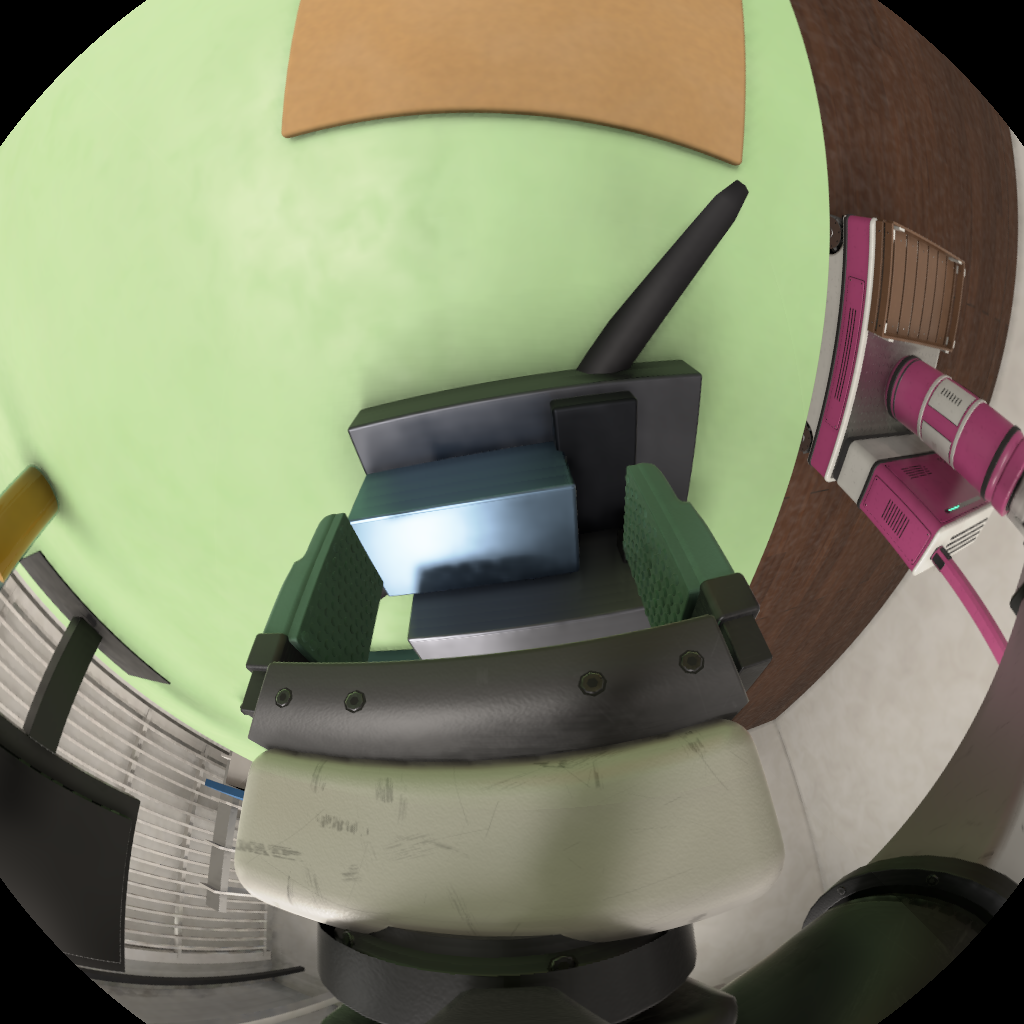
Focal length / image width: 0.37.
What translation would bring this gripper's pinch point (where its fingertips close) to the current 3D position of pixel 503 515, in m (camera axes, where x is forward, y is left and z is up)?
(0.030, -0.004, 0.005)

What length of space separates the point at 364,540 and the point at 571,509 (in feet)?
0.311

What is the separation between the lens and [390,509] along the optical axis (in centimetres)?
16.0

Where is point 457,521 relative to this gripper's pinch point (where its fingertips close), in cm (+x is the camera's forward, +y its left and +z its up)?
(3.1, 1.6, 0.3)

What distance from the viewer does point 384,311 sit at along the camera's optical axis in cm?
16.0

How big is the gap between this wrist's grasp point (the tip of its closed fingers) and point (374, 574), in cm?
4.9

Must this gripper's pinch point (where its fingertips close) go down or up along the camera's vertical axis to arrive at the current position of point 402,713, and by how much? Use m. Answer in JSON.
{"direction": "down", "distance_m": 0.028}

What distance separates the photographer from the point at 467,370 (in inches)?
7.23

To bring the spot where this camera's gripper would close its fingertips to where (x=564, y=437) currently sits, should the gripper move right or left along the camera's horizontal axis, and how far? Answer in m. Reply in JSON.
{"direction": "right", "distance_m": 0.032}

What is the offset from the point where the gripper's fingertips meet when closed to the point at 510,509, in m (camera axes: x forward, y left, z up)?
(0.028, -0.007, 0.008)

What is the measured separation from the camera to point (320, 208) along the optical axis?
0.398 ft

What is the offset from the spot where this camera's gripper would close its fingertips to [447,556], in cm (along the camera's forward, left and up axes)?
(4.4, 2.3, -1.4)

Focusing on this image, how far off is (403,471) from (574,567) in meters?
0.098

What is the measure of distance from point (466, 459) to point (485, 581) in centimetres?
6.1

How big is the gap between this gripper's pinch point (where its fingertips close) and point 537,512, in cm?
3.6

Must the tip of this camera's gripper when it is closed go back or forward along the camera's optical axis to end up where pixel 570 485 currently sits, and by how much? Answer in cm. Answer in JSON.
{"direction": "forward", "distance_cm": 2.3}

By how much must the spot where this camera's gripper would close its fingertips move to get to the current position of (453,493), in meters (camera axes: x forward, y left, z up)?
(0.031, 0.018, 0.015)

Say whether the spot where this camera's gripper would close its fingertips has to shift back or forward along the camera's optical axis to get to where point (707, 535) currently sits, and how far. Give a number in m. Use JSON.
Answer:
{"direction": "back", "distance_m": 0.044}

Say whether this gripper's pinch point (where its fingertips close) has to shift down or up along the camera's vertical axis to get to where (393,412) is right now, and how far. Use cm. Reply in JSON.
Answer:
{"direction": "up", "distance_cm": 5.6}

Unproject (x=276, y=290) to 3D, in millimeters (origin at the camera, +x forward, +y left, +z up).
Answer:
(144, 120, 113)
